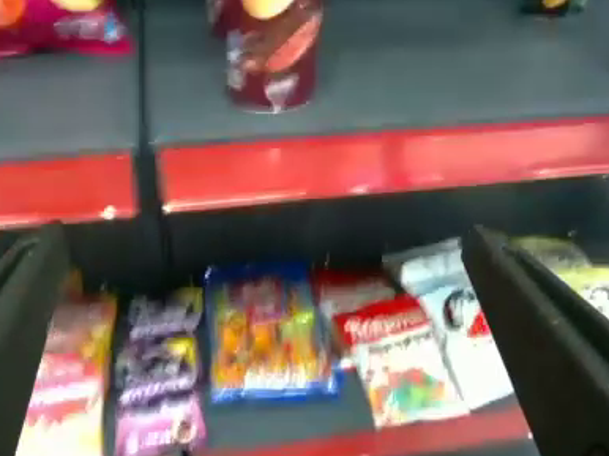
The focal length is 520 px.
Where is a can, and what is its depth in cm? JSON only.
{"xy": [273, 29], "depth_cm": 32.7}
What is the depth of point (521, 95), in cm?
37.1
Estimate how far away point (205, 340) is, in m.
0.721
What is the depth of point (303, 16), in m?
0.322
